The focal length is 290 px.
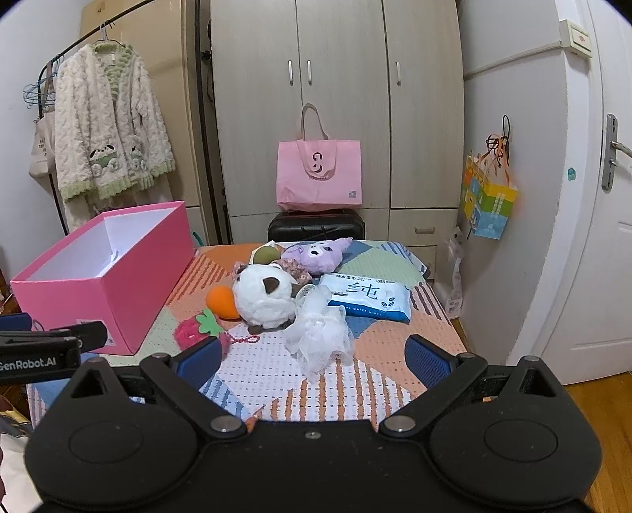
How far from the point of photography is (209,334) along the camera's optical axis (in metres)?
0.29

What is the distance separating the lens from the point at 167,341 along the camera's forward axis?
12.82 inches

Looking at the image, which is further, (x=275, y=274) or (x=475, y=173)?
(x=475, y=173)

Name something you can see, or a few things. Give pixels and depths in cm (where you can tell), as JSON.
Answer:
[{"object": "mesh bath puff", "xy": [320, 336]}, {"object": "knitted strawberry", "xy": [198, 330], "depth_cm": 29.2}, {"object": "purple plush", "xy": [316, 257], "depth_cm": 43.1}, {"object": "white panda plush", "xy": [265, 296], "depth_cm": 31.8}, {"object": "orange ball", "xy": [223, 302], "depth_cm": 35.1}]

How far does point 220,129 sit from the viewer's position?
1.05 meters

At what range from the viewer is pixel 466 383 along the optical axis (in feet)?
0.22

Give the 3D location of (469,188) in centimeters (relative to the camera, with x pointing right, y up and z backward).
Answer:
(56.2, 30.4, -91.7)

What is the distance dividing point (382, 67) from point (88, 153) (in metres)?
1.15

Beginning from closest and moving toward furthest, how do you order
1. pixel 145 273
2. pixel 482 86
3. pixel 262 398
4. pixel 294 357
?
1. pixel 262 398
2. pixel 294 357
3. pixel 145 273
4. pixel 482 86

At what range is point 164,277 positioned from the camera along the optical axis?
0.40 meters

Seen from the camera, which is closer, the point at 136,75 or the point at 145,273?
the point at 145,273

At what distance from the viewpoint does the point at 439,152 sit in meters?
1.10

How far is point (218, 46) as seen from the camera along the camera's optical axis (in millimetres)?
874

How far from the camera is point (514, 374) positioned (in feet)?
0.23

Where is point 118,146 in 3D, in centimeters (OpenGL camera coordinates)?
(-72.0, 47.4, -85.1)

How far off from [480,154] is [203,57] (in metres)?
1.31

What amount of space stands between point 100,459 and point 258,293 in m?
0.28

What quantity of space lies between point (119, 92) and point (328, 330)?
1.20 meters
